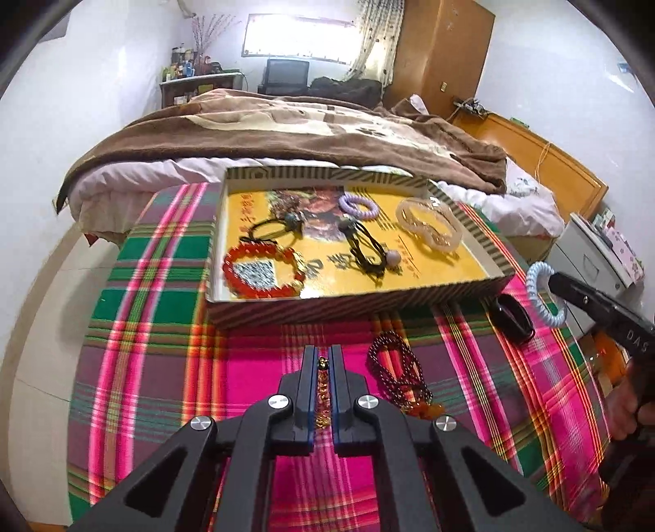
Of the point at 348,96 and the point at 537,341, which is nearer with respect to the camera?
the point at 537,341

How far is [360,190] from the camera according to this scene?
1.193 ft

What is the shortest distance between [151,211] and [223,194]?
0.354 feet

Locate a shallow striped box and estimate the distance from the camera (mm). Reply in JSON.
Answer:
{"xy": [360, 307], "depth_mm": 191}

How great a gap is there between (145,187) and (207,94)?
128.2 centimetres

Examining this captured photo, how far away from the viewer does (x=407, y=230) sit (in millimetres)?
304

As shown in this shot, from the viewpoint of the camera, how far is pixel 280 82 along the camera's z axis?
72.03 inches

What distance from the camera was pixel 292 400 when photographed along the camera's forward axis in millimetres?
74

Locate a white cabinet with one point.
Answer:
(594,254)

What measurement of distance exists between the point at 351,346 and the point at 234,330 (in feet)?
0.293

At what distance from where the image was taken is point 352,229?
0.905 ft

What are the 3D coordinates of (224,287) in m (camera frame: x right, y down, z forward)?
(-0.084, 0.001, 0.200)

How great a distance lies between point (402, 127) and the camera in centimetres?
122.2

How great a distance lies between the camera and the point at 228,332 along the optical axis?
0.176m

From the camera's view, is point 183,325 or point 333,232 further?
point 333,232

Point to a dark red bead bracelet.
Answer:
(399, 379)

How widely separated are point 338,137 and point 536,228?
0.847m

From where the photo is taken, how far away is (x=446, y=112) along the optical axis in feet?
5.167

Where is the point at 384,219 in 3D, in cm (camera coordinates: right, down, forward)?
(7.7, -8.7, 31.3)

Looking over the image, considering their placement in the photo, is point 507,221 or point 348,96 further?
point 348,96

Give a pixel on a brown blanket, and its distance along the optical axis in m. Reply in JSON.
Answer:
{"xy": [287, 131], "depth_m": 0.706}

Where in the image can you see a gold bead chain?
(324,395)

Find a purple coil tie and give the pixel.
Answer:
(358,207)
